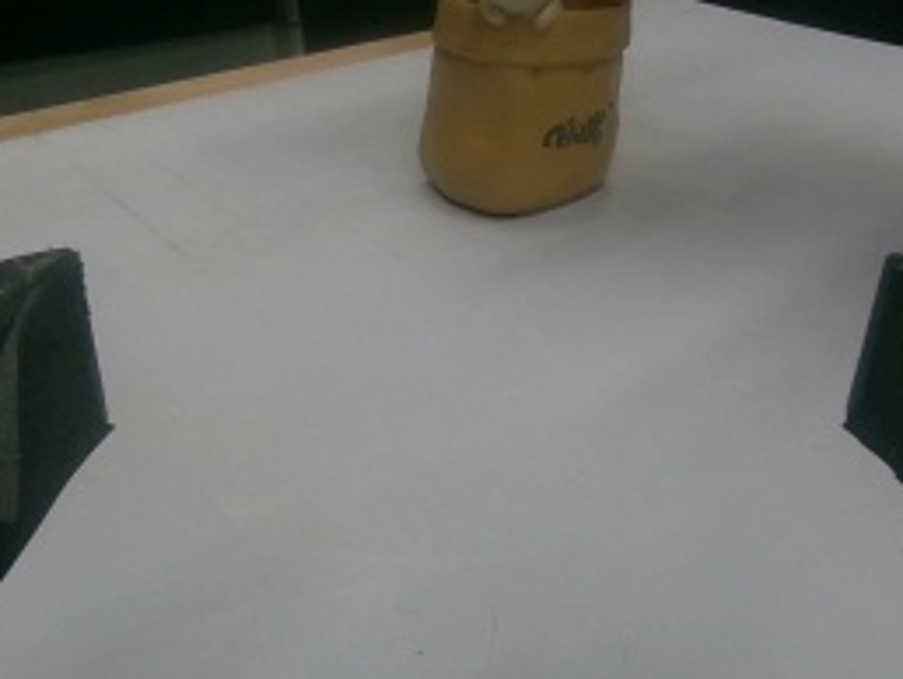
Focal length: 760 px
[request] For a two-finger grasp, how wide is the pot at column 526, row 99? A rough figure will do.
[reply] around 8 centimeters
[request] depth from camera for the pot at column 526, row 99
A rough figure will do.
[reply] around 28 centimeters
